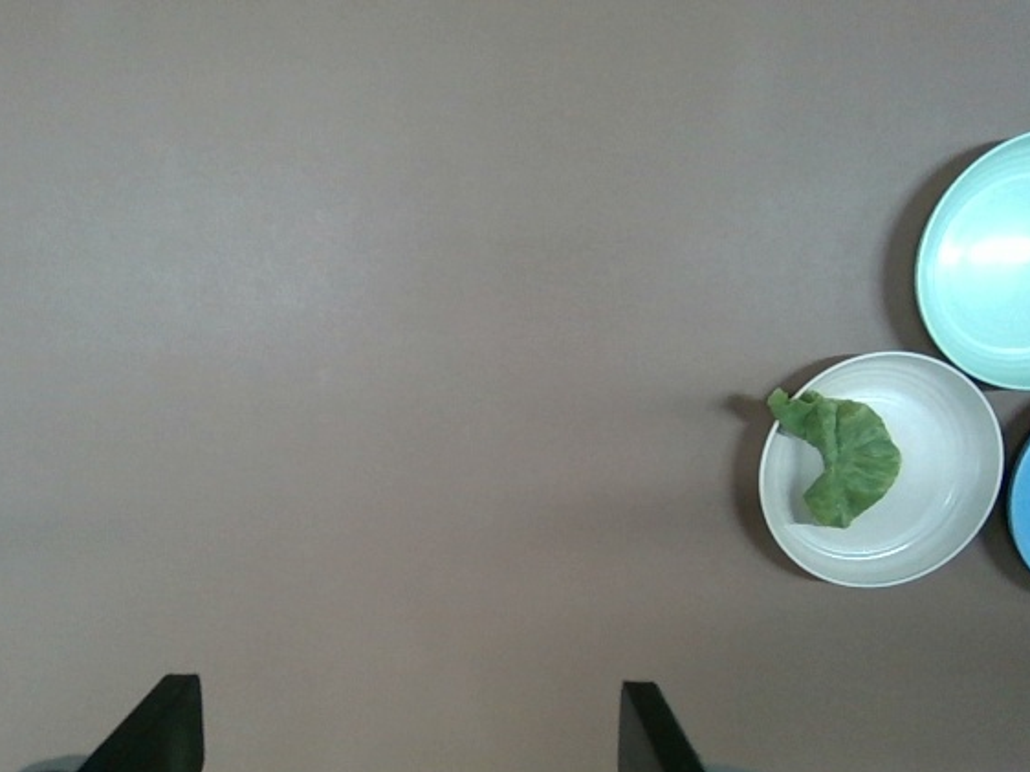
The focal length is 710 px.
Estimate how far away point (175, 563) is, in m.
0.629
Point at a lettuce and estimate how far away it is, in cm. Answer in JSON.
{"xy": [847, 431], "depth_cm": 57.2}
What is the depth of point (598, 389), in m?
0.594
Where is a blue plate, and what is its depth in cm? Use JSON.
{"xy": [977, 246], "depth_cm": 55.7}
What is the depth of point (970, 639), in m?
0.624
